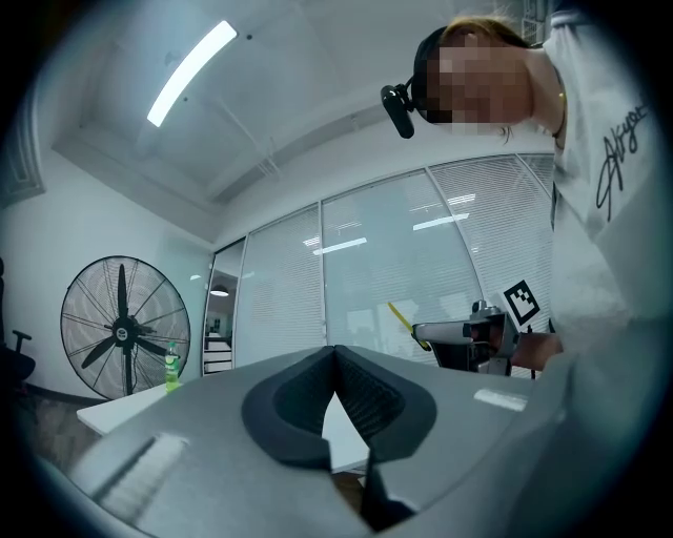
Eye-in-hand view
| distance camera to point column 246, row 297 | 1602 mm |
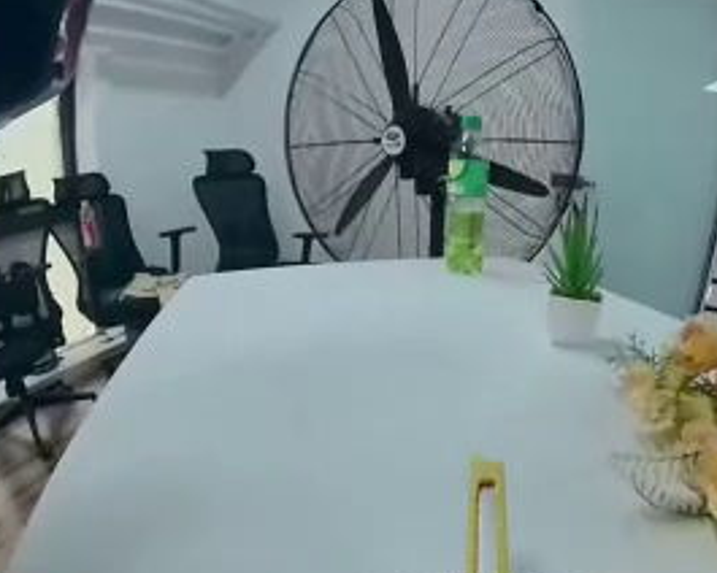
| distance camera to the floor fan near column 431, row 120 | 932 mm |
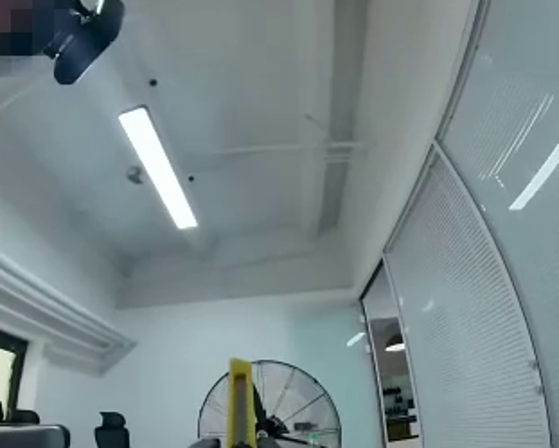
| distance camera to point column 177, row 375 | 2532 mm |
